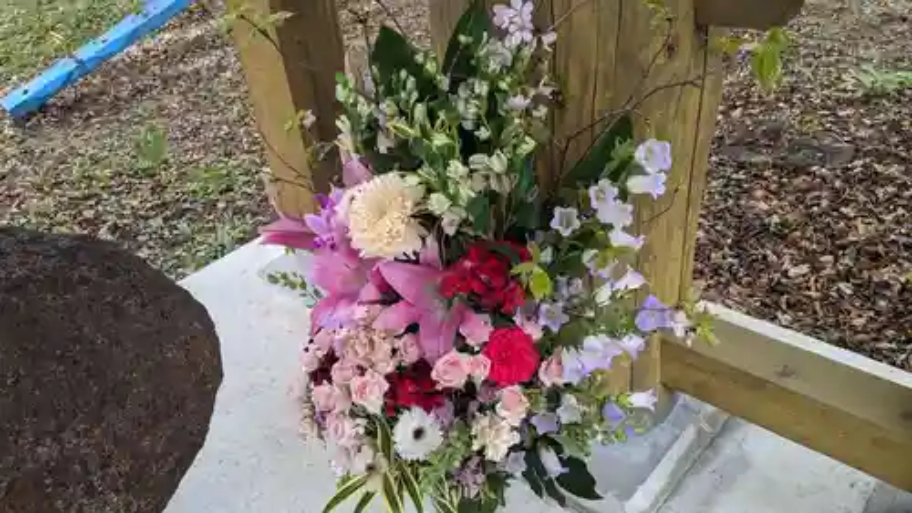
Quick check: width of the pink petal near column 413, row 282? approximately 0.04m
I'm curious how wide the red carnation near column 486, row 278 is. approximately 0.07m
Check the length of the lavender bell flower near column 588, row 358. approximately 0.06m
With the gripper opened to 0.045m, will the lavender bell flower near column 588, row 358 fit between the fingers? yes
